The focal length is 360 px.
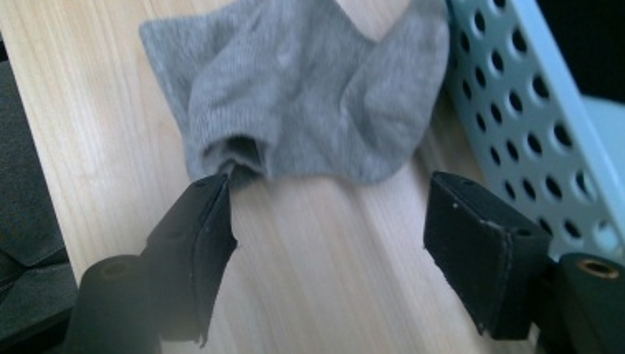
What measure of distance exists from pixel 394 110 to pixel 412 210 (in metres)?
0.050

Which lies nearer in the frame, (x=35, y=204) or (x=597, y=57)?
(x=597, y=57)

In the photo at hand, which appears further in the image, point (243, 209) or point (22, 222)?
point (22, 222)

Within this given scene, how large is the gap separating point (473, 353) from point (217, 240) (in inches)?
5.51

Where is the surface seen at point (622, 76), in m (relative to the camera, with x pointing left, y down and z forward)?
(-0.139, -0.045, 0.166)

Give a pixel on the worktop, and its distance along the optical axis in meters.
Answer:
[311,283], 0.173 meters

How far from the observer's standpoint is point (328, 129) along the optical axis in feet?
0.545

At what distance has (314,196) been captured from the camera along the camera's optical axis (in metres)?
0.176

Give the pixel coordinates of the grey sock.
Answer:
[298, 95]

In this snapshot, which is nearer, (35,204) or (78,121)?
(78,121)

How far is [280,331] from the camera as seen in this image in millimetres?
172

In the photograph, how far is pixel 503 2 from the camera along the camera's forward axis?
0.364 ft

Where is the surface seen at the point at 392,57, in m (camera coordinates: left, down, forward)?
(-0.033, -0.050, 0.151)

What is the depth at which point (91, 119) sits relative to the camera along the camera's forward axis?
0.186 meters

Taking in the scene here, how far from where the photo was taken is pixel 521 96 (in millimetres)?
115

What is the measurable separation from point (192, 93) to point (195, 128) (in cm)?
1.7

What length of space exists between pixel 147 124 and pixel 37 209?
0.191 m

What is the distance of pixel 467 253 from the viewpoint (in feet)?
0.272

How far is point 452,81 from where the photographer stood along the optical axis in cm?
16.4
